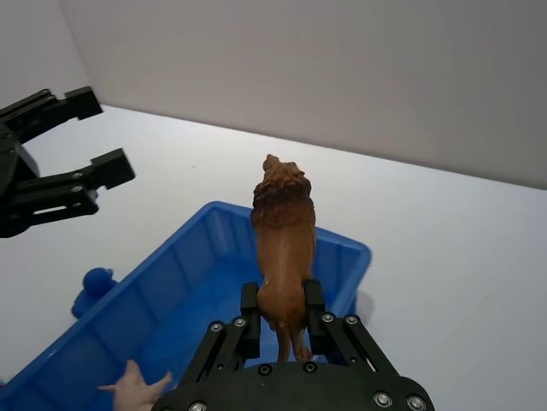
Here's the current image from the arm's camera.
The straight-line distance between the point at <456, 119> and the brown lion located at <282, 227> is 38.4cm.
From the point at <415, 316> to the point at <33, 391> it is 31.0cm.
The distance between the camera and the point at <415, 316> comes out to 31.0cm.
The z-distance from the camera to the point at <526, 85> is 37.9cm.
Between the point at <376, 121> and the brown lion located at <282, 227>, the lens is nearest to the brown lion located at <282, 227>.
